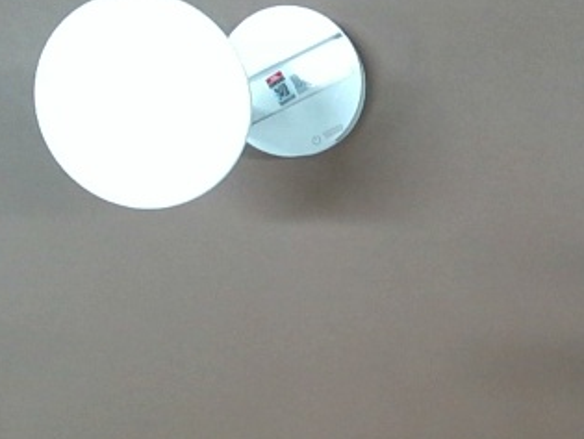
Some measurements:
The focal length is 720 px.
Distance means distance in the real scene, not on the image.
How much is the distance from the spot at pixel (25,173) to the spot at pixel (540,180)?

45.2 centimetres

From where this photo was taken, how far away is the spot at pixel (319,247)?

63.9 centimetres

How far into the scene is the spot at pixel (540,180), counting from the camera?

59.7 centimetres

Could you check which is nearer to the camera, the spot at pixel (25,173) or the spot at pixel (551,93)?

The spot at pixel (551,93)

